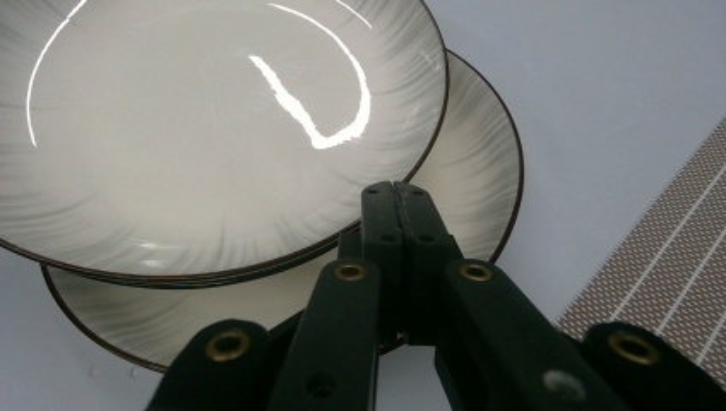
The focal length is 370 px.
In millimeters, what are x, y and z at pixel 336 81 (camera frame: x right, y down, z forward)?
(-13, -60, 179)

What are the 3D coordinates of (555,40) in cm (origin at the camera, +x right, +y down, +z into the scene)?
(12.3, -10.5, 23.5)

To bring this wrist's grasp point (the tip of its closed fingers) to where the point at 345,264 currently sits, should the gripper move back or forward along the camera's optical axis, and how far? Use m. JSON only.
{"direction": "back", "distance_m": 0.038}

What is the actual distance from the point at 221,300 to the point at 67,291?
0.041 m

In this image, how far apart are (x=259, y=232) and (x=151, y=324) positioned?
4.8cm

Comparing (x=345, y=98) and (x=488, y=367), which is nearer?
(x=488, y=367)

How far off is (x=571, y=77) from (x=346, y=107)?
0.135 metres

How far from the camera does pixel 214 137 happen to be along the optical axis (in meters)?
0.163

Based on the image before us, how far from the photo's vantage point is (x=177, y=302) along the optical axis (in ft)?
0.381

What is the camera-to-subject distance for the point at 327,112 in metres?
0.173

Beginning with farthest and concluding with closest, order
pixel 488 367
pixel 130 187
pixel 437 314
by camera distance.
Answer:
pixel 130 187
pixel 437 314
pixel 488 367

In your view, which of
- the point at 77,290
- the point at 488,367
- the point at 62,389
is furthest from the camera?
the point at 62,389

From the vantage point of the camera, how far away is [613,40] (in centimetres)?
23.3

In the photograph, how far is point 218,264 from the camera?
126 mm

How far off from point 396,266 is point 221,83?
139 mm

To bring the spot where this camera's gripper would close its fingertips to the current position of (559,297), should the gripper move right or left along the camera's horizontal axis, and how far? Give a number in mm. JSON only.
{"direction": "right", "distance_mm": 64}

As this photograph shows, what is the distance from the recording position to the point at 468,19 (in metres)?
0.254

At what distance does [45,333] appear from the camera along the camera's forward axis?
13.2 cm

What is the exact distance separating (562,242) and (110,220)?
6.82 inches

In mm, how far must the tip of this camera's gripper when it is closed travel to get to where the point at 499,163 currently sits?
49

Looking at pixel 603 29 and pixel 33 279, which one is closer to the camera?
pixel 33 279

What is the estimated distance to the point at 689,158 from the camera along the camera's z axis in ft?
0.570

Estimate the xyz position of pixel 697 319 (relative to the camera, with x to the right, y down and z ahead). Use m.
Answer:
(0.118, 0.040, 0.130)

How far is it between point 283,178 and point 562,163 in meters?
0.129

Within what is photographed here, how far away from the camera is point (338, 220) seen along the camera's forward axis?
5.53 inches

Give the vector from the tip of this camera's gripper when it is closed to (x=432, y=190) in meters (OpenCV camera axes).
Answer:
(0.021, -0.013, 0.046)

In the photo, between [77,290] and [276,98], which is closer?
[77,290]
